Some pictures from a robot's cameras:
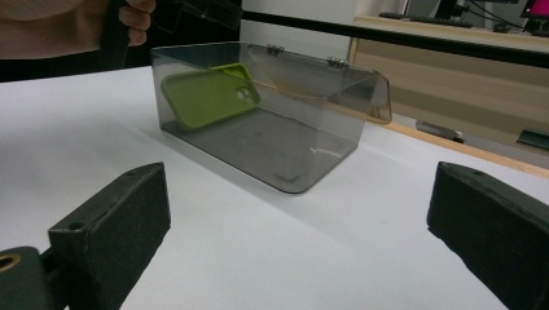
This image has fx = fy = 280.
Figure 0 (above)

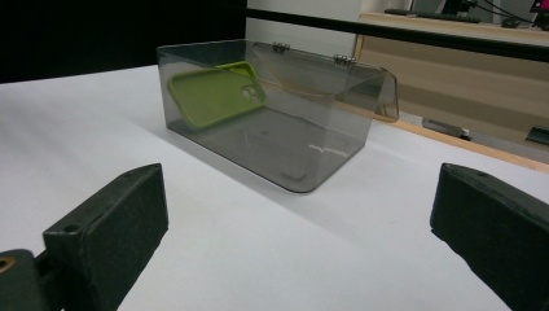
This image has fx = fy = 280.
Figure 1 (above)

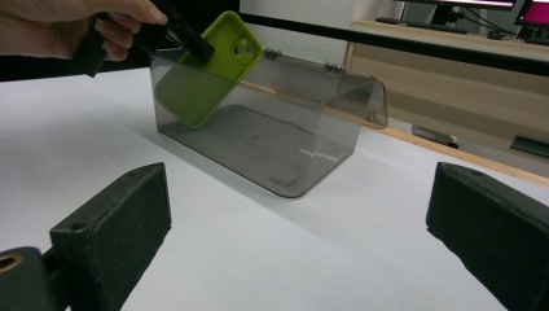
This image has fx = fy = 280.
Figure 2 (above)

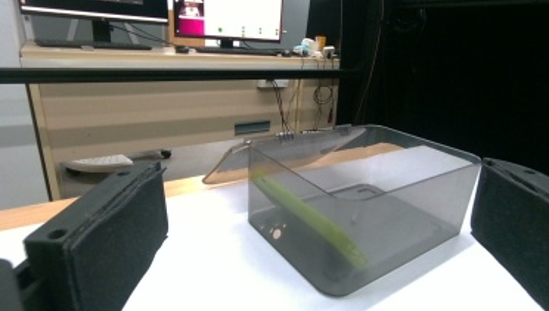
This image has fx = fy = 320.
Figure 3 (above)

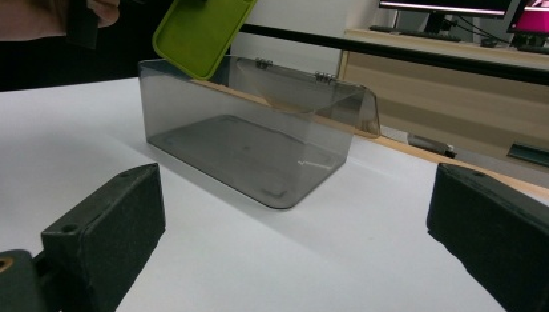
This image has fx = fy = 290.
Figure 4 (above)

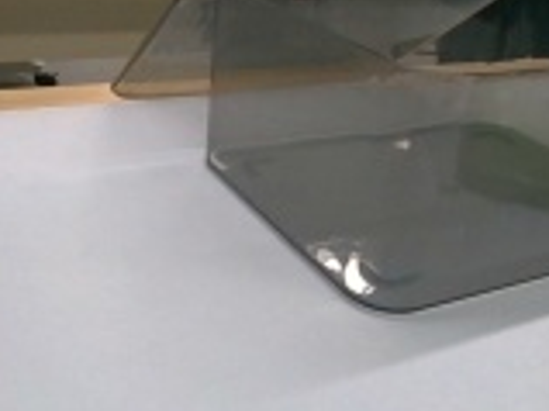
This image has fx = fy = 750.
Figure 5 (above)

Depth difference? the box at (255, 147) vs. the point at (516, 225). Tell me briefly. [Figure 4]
By about 19.6cm.
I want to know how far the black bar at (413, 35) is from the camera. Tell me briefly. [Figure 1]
I'd estimate 100.8cm.
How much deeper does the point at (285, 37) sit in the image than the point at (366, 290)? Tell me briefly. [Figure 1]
Estimated 145.7cm.
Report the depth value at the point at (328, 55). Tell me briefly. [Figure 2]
Roughly 151.1cm.
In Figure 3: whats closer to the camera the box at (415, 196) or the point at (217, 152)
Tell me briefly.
The box at (415, 196) is closer to the camera.
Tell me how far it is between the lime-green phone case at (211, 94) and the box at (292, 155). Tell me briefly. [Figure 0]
Approximately 10.4cm.
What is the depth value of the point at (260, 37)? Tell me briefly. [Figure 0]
Depth: 171.3cm.
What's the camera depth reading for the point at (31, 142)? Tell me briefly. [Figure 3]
About 119.4cm from the camera.
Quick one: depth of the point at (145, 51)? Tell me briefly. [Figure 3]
The depth is 142.9cm.
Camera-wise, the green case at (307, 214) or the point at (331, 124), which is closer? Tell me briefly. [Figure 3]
The green case at (307, 214) is in front.
